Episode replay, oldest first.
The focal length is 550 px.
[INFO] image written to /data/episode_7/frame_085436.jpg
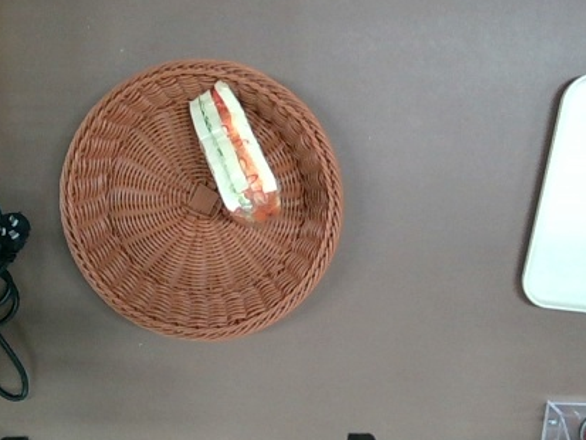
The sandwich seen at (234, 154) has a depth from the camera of 51.0 cm.
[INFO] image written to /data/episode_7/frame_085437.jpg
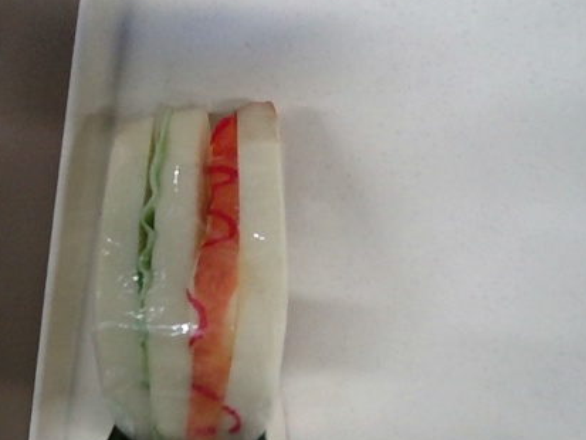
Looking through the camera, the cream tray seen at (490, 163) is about 17.8 cm away.
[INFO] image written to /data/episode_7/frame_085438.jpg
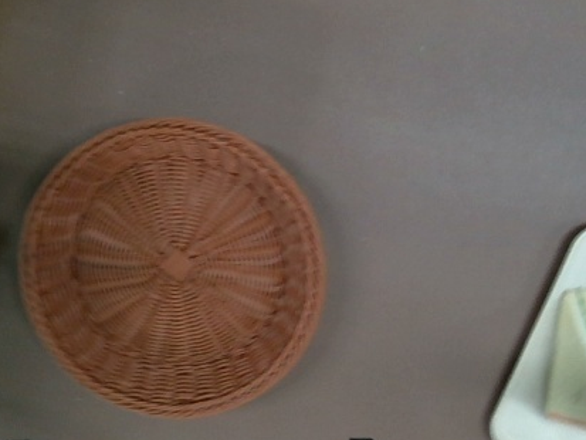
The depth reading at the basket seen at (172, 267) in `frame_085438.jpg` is 54.8 cm.
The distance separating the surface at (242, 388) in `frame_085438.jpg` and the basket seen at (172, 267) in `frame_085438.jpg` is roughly 13.7 cm.
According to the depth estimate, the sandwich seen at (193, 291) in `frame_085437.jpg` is 12.9 cm from the camera.
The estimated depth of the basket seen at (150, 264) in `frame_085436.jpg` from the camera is 60.5 cm.
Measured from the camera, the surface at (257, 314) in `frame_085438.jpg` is 55.8 cm away.
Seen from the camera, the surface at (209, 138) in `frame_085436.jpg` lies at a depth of 52.8 cm.
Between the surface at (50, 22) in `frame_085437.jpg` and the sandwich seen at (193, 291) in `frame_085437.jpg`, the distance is 9.9 cm.
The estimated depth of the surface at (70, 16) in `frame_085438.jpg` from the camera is 52.7 cm.
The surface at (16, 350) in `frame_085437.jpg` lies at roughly 20.7 cm from the camera.
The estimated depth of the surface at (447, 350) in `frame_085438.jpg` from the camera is 58.7 cm.
